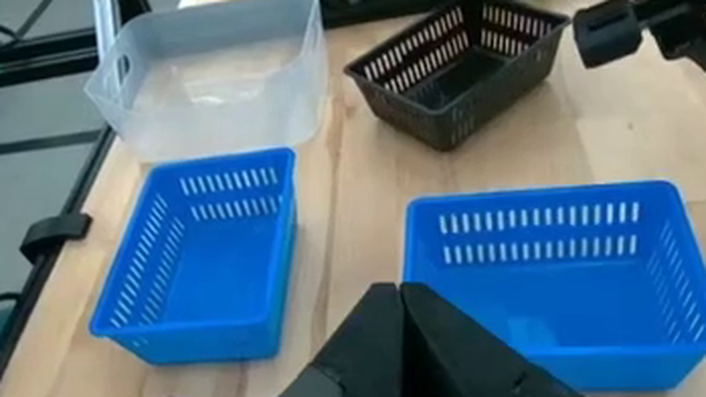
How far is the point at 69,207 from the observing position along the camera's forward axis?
55.3 cm

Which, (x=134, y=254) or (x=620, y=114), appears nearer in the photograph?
(x=134, y=254)

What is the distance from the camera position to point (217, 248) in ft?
1.558

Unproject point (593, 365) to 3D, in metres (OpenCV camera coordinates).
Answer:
(0.113, 0.079, 0.312)

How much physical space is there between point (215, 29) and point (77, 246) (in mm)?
239

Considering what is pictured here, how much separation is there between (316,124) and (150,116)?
0.138 meters

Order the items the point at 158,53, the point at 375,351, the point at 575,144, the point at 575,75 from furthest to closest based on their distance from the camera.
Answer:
the point at 158,53 → the point at 575,75 → the point at 575,144 → the point at 375,351

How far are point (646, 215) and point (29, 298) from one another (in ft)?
1.403

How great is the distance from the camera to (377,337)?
3.23 inches

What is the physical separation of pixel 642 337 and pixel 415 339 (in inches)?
12.33

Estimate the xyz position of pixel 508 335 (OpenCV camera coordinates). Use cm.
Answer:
(8.8, 7.8, 37.6)

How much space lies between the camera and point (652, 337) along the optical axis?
13.97 inches

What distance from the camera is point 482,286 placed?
405 millimetres

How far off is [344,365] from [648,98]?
0.490 meters

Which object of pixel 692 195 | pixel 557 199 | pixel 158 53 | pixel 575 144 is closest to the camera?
pixel 557 199

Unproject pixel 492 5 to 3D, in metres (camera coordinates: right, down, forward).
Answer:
(0.118, -0.164, 0.560)

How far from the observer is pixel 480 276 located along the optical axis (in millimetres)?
410

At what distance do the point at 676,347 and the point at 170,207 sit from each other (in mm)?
338

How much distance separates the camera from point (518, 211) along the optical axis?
38.7 cm

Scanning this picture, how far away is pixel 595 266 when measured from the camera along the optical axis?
0.396 m

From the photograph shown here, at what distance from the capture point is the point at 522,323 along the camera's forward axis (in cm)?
37.9

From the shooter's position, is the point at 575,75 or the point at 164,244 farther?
the point at 575,75

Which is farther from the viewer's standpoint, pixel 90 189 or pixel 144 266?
pixel 90 189
